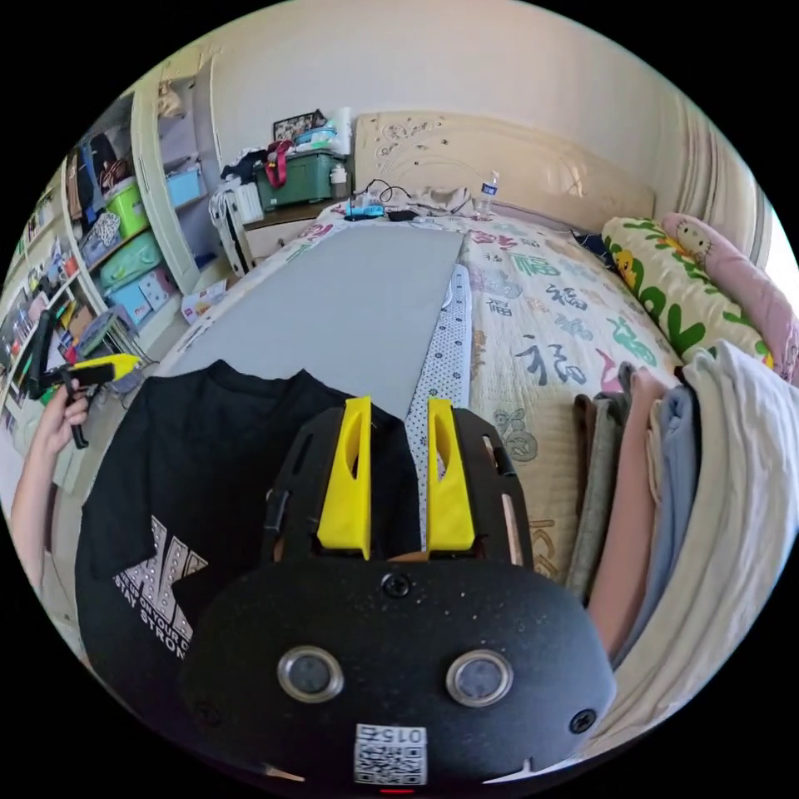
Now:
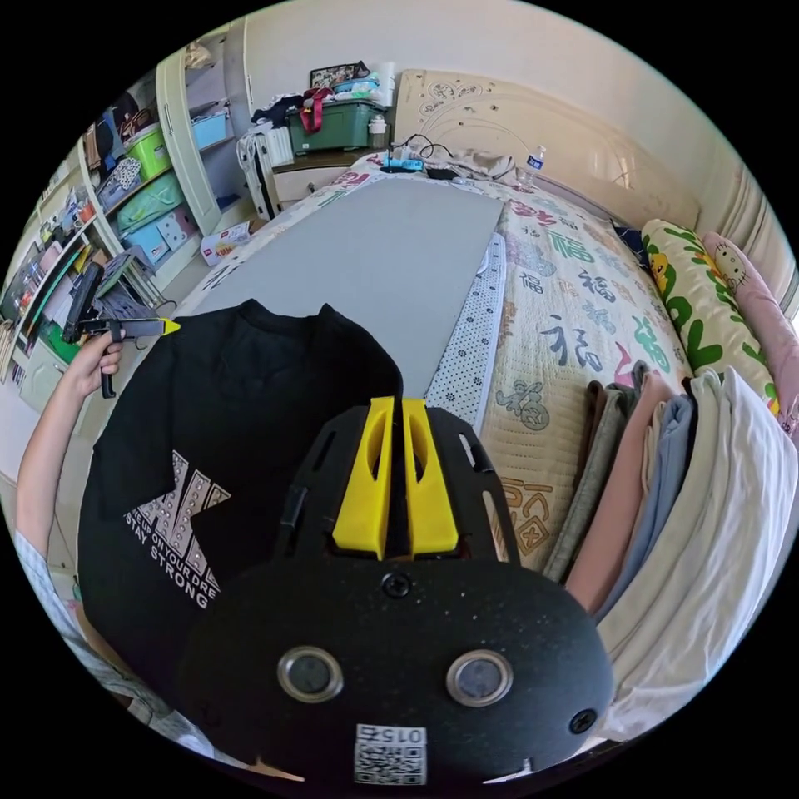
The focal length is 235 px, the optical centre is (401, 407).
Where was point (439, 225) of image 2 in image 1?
[401, 266]
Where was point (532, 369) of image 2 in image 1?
[511, 395]
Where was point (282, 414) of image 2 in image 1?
[251, 477]
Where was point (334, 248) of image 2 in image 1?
[300, 301]
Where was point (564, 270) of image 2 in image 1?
[531, 289]
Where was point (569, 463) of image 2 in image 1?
[568, 489]
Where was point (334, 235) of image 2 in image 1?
[299, 289]
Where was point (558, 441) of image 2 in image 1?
[552, 468]
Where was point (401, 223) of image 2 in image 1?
[364, 269]
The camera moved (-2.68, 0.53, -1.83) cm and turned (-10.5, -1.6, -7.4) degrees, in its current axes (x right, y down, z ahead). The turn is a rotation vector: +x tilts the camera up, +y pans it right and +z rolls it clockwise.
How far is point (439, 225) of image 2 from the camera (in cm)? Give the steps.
Same point in image 1: (401, 266)
Lens distortion: too large to triangulate
Depth ≈ 46.4 cm
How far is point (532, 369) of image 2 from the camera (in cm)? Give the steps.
Same point in image 1: (511, 395)
Lens distortion: too large to triangulate
Depth ≈ 30.1 cm
